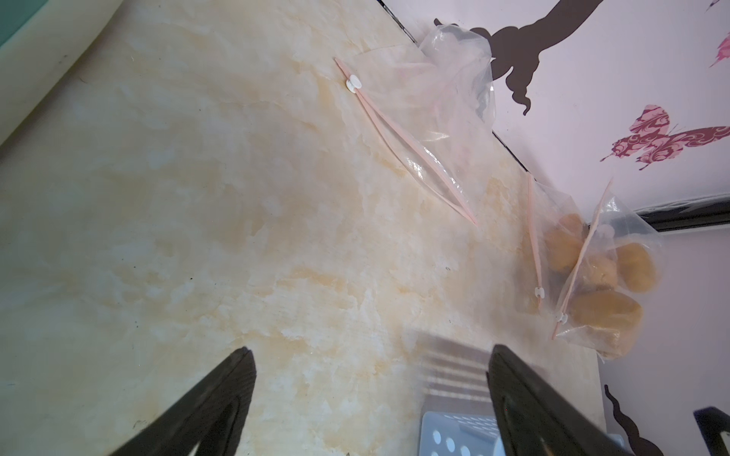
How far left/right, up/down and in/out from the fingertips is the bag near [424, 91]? The move is 8.4 cm right, 7.6 cm up and 35.5 cm forward.
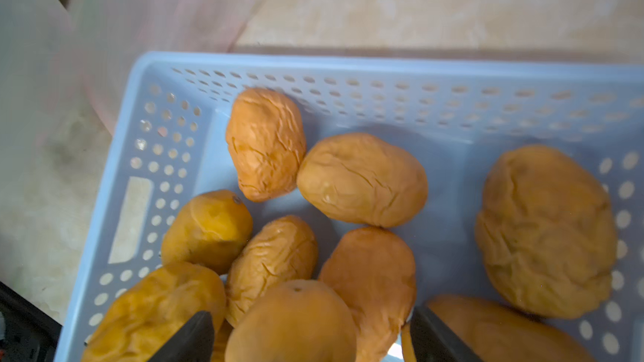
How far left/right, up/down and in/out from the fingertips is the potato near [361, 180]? The move is 3.1 cm right, 1.7 cm up and 8.2 cm forward.
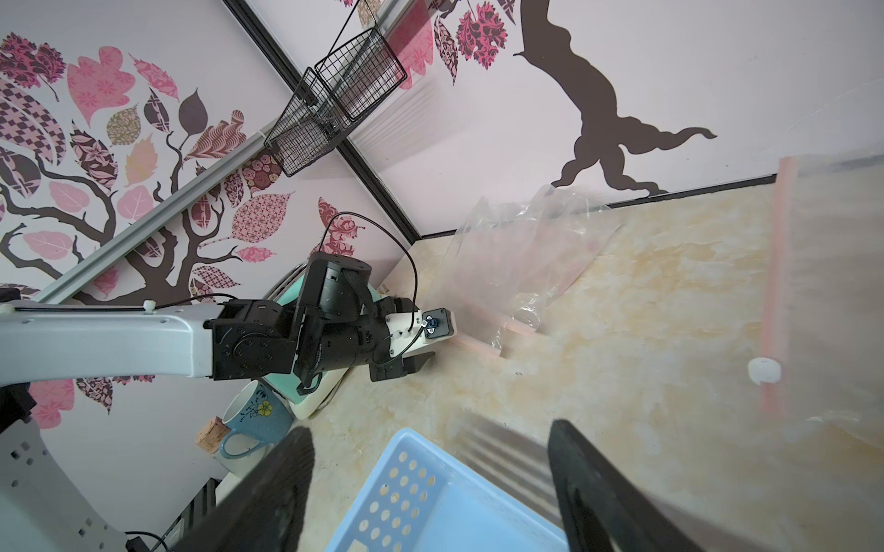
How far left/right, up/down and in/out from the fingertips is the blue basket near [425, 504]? The move is 0.7 cm left, 25.4 cm down and 11.7 cm forward.
